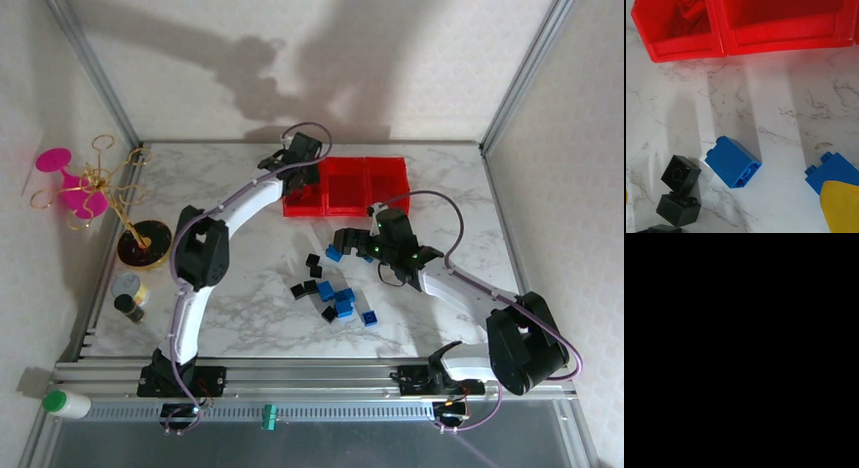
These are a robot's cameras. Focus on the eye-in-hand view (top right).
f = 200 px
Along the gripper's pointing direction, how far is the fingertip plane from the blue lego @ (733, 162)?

0.074 m.

